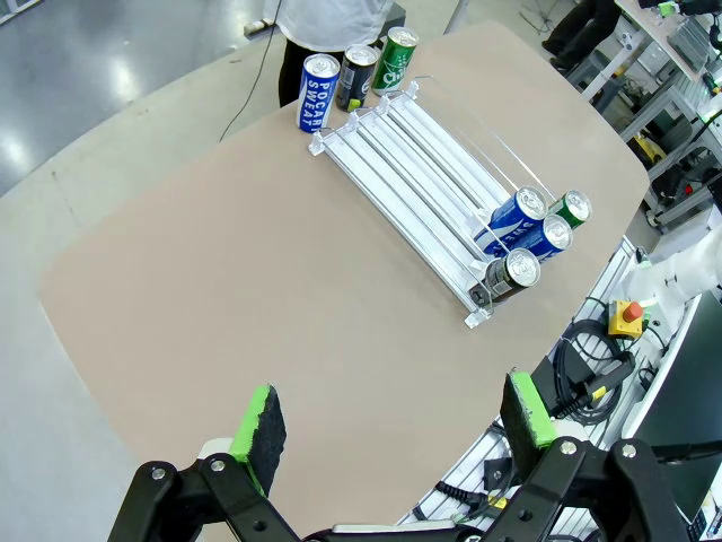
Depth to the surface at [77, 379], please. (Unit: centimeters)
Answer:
116.6 cm
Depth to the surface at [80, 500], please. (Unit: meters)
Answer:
1.026 m
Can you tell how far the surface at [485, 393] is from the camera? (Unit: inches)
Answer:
22.4 in
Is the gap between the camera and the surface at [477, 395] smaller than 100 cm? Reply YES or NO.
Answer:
YES
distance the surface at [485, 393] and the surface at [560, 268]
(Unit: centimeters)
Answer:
27.5 cm
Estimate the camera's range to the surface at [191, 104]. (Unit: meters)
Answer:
1.629 m
